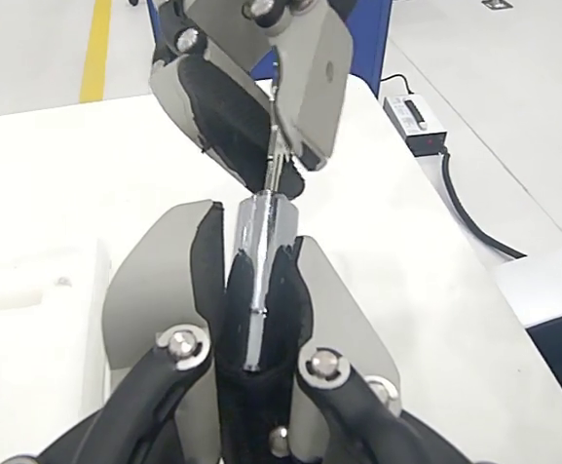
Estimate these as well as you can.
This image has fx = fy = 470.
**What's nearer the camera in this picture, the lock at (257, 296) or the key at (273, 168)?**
lock

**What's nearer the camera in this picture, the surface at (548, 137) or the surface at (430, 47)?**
surface at (548, 137)

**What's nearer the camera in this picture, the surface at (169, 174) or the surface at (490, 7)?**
surface at (169, 174)

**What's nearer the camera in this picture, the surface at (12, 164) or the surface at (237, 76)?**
surface at (237, 76)

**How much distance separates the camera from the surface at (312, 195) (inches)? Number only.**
20.5

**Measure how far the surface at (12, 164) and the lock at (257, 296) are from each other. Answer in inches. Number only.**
22.8

